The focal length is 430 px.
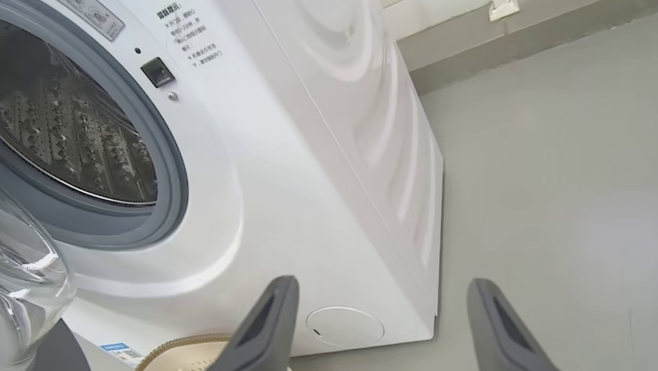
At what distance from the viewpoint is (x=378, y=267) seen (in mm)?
454

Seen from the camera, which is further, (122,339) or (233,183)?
(122,339)

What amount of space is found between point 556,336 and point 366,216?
0.27m

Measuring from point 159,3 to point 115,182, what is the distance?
0.36m

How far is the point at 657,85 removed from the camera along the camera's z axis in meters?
0.70

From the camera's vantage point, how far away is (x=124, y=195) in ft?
2.03

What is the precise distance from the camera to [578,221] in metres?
0.58

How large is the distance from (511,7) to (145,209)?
0.94m

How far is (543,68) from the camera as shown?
3.027 feet

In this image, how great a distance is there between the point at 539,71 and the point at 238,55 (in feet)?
2.65

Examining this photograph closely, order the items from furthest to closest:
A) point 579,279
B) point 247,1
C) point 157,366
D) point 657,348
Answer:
1. point 157,366
2. point 579,279
3. point 657,348
4. point 247,1

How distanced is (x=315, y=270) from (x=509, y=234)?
32.4 cm

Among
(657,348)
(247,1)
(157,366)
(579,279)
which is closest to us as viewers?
(247,1)

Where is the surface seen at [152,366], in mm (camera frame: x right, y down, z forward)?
(-258, 264, 628)

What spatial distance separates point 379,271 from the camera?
458mm

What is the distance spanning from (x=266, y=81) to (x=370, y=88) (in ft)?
0.72

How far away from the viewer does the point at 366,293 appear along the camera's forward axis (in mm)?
491

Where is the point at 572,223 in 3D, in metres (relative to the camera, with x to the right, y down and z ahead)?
(0.347, 0.054, 0.579)

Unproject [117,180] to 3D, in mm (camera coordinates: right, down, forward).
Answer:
(-291, -6, 619)

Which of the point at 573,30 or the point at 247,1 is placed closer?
the point at 247,1

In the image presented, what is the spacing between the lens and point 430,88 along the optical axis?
43.13 inches

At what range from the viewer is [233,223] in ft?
1.56
